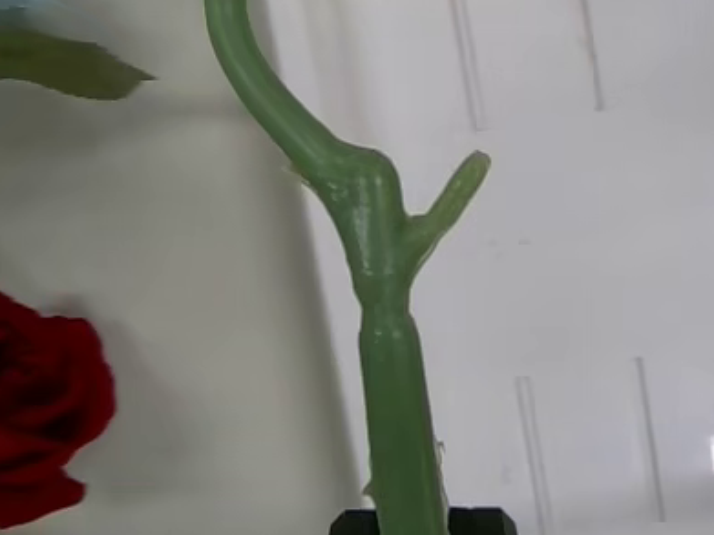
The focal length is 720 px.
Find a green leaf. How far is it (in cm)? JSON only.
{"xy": [21, 55], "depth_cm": 29.3}
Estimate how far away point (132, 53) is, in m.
0.30
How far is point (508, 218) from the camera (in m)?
0.29
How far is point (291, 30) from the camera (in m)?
0.26
